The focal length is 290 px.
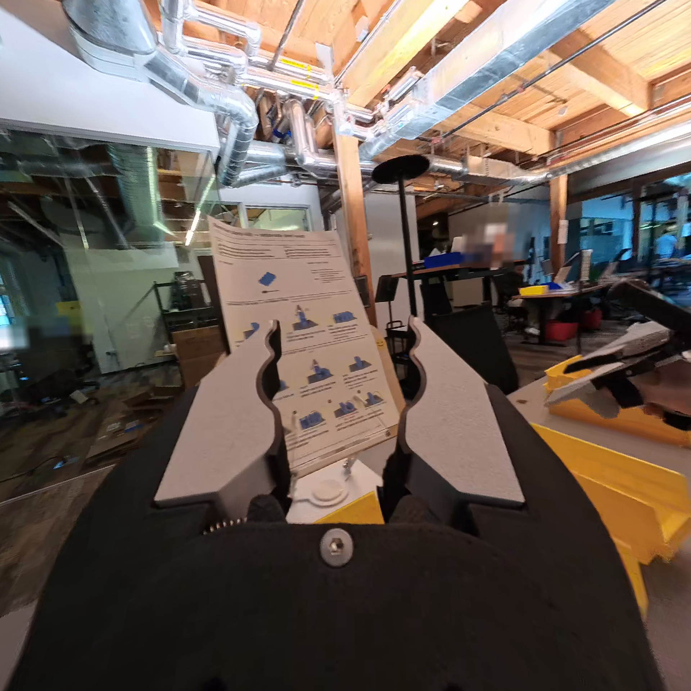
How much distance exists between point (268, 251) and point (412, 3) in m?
2.727

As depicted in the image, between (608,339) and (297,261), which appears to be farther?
(608,339)

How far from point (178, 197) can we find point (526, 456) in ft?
18.218

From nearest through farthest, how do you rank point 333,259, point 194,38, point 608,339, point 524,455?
point 524,455
point 333,259
point 194,38
point 608,339

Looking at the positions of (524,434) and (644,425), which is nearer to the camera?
(524,434)

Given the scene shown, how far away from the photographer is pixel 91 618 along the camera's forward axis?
4.6 cm

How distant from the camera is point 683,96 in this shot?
147.02 inches

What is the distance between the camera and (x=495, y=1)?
88.34 inches

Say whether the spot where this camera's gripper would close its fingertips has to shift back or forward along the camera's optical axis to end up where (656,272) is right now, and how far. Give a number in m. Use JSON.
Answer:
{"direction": "forward", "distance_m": 4.615}

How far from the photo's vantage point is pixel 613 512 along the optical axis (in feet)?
1.276

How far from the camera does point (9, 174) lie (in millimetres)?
2955

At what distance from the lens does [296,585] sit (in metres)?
0.046

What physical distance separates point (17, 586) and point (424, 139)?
5144 mm

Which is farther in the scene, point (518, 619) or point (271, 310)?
point (271, 310)

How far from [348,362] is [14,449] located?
413.2cm

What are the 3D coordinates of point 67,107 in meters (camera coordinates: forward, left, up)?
(1.918, 1.840, 1.573)

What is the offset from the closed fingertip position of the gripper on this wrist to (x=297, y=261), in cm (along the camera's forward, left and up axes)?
(42.6, 9.5, 15.3)

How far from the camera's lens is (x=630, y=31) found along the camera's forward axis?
3.110m

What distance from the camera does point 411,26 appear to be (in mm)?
2070

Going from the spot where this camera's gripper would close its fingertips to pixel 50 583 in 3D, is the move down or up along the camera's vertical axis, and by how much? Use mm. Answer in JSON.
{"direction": "down", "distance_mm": 55}

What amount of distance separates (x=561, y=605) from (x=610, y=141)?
22.968 ft

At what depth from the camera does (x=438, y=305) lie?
10.950 ft

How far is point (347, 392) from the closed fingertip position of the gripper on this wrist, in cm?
40.7

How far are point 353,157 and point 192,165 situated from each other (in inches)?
64.76

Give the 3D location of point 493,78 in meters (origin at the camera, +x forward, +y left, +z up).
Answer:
(2.288, -1.171, 2.106)

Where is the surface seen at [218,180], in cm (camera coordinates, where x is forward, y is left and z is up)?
(320.7, 139.9, 182.9)

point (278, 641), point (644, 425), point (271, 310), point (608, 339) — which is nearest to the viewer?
point (278, 641)
